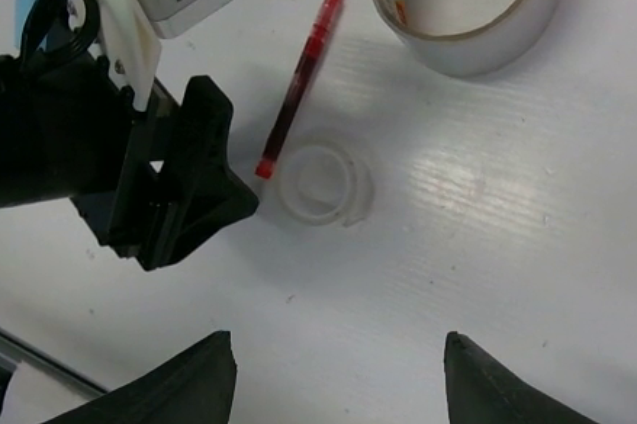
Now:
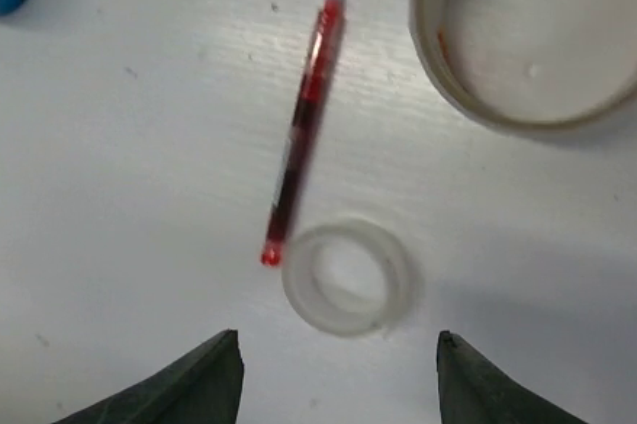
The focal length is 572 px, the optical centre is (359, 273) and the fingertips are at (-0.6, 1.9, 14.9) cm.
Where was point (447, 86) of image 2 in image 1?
[395, 22]
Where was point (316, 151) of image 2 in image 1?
[310, 92]
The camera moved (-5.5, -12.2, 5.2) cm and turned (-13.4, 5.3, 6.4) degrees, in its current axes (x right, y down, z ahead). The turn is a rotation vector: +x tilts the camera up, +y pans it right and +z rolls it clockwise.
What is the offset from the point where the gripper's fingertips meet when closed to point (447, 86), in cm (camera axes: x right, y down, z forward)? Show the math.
In image 1: (395, 22)
Lens distortion: small
With the camera's turn undone = (395, 22) rotated by (13.4, -5.3, -6.4) degrees = (303, -159)
Parallax in y = -159 - 86 = -245 px
Pixels from centre = -159 - 273 = -432 px
Depth = (focal length * move down - pixels from centre * move ahead) / parallax = (572 * (-12.2) - (-432) * 5.2) / (-245) = (-6978.4 - (-2246.4)) / (-245) = -4732 / (-245) = 19.3 cm
Right of the camera = (x - centre x) * depth / focal length = (447 - 359) * 19.3 / 572 = 3.0 cm
Down from the camera = (y - centre y) * depth / focal length = (86 - 273) * 19.3 / 572 = -6.3 cm
Offset = (right, down, depth) - fingertips = (3.0, -6.3, 19.3) - (-0.6, 1.9, 14.9) = (3.6, -8.2, 4.4) cm
Between the fingers? no
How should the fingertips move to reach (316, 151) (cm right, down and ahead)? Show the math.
In image 1: (310, 92)
Lens distortion: small
With the camera's turn undone = (310, 92) rotated by (13.4, -5.3, -6.4) degrees = (217, -63)
Parallax in y = -63 - 151 = -214 px
Pixels from centre = -63 - 273 = -336 px
Depth = (focal length * move down - pixels from centre * move ahead) / parallax = (572 * (-12.2) - (-336) * 5.2) / (-214) = (-6978.4 - (-1747.2)) / (-214) = -5231.2 / (-214) = 24.4 cm
Right of the camera = (x - centre x) * depth / focal length = (316 - 359) * 24.4 / 572 = -1.8 cm
Down from the camera = (y - centre y) * depth / focal length = (151 - 273) * 24.4 / 572 = -5.2 cm
Offset = (right, down, depth) - fingertips = (-1.8, -5.2, 24.4) - (-0.6, 1.9, 14.9) = (-1.2, -7.1, 9.5) cm
Between the fingers? no
